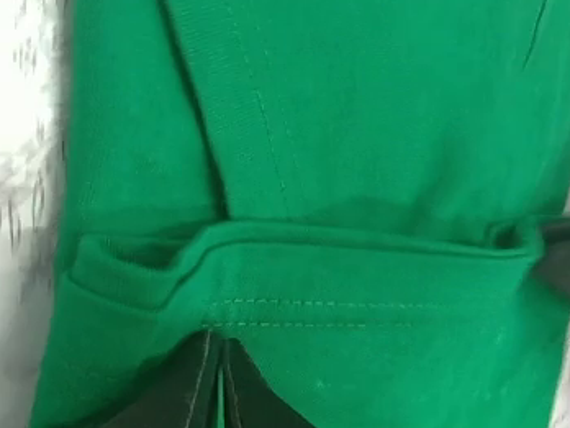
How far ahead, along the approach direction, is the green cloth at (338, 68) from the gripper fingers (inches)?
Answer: 2.4 in.
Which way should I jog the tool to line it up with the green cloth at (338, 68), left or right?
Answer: I'm going with right.
